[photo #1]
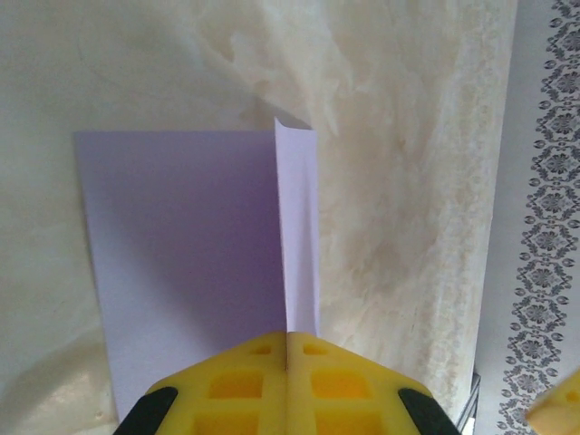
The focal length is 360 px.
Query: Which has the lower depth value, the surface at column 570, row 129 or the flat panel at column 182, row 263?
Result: flat panel at column 182, row 263
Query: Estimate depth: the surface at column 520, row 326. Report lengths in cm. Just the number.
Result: 57.7
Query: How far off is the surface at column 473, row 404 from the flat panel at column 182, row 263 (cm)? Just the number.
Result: 67.7
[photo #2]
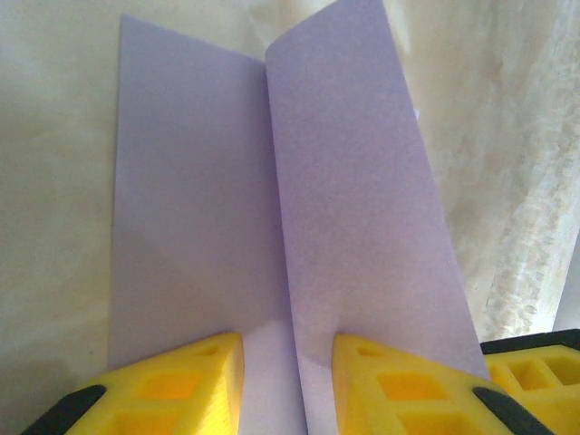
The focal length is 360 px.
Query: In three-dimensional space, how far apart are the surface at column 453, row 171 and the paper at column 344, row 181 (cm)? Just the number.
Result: 10.3
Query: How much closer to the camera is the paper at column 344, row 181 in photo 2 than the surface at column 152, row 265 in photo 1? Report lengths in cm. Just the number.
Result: 2.0
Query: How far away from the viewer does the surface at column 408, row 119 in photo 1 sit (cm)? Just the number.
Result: 23.4
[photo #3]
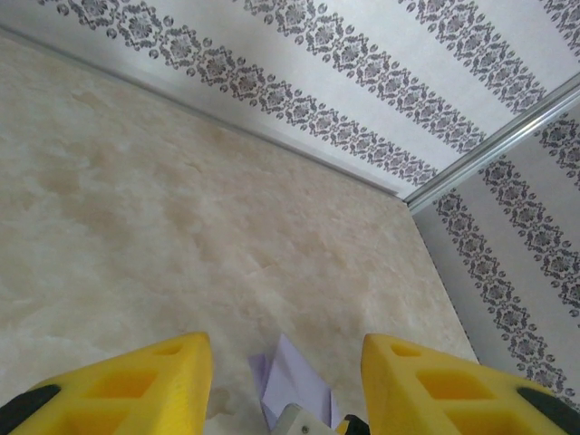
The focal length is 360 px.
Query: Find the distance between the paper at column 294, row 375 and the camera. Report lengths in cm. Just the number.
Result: 41.3
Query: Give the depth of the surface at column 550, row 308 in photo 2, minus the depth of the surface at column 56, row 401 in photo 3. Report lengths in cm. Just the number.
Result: 37.5
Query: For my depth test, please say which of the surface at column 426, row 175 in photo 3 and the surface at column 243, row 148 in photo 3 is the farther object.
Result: surface at column 426, row 175 in photo 3
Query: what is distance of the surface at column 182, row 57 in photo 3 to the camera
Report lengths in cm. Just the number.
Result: 54.1
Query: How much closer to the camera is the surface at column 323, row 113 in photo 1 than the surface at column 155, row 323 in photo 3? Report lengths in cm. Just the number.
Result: 19.6
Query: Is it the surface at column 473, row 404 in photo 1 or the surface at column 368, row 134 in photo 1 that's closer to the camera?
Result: surface at column 368, row 134 in photo 1
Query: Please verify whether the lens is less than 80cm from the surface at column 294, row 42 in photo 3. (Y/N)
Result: Y
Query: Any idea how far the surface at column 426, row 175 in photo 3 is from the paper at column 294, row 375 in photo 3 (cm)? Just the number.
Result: 67.6
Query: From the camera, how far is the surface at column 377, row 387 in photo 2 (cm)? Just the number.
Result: 6.5
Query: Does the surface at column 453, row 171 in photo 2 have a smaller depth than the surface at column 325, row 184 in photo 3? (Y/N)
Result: Y
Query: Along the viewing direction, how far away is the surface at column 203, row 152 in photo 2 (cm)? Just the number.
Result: 7.6
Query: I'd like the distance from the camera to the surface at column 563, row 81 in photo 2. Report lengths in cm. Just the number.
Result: 25.1
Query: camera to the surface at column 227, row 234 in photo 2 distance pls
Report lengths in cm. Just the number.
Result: 8.5
